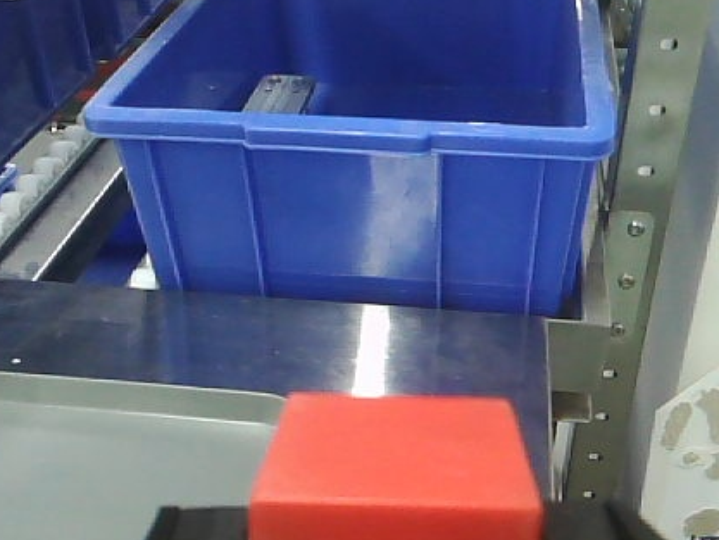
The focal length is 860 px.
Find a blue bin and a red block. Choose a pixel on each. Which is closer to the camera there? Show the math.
Blue bin: at (430, 178), depth: about 55.6 cm
Red block: at (399, 509), depth: about 9.3 cm
Compare the depths: 9.3 < 55.6
Closer to the camera: red block
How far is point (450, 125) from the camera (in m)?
0.54
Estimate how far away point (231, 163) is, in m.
0.57
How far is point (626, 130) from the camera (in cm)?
66.7
